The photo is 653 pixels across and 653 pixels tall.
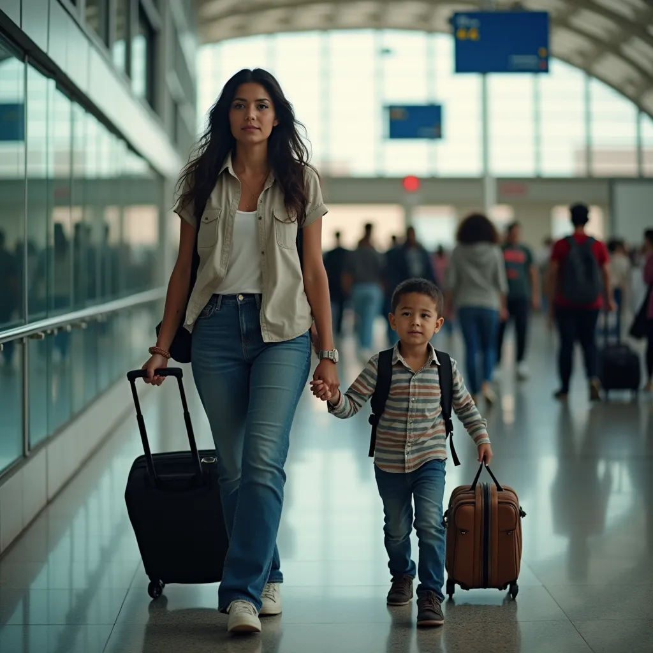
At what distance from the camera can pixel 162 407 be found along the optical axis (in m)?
20.4

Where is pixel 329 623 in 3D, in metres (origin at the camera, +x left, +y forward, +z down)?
(-0.01, 7.60, 1.00)

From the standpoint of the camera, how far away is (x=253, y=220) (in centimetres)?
739

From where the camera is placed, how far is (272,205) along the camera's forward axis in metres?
7.41

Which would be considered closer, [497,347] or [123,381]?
[123,381]

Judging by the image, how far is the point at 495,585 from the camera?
7984 millimetres

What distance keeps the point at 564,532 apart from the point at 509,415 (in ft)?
27.8

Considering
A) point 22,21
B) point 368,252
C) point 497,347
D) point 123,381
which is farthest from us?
point 368,252

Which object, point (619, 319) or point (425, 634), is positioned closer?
point (425, 634)

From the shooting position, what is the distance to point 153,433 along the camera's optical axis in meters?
16.8

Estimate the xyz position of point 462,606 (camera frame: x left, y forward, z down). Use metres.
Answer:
(-0.48, 7.98, 0.99)

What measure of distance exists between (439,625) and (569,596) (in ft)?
3.08

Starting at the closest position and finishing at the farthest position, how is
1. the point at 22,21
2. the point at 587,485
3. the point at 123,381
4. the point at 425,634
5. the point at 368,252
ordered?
the point at 425,634, the point at 22,21, the point at 587,485, the point at 123,381, the point at 368,252

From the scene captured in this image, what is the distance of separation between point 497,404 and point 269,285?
43.6 feet

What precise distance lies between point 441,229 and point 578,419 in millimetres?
56901

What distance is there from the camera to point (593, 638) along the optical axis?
23.9 ft

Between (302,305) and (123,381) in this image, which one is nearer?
(302,305)

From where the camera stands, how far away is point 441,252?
41875 millimetres

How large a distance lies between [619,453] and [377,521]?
4.50m

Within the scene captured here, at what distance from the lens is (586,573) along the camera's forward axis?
8.97 metres

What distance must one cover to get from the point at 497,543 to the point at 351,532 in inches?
94.6

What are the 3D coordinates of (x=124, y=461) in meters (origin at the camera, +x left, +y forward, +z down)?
(1.32, 14.68, 0.88)

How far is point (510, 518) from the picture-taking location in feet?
25.9
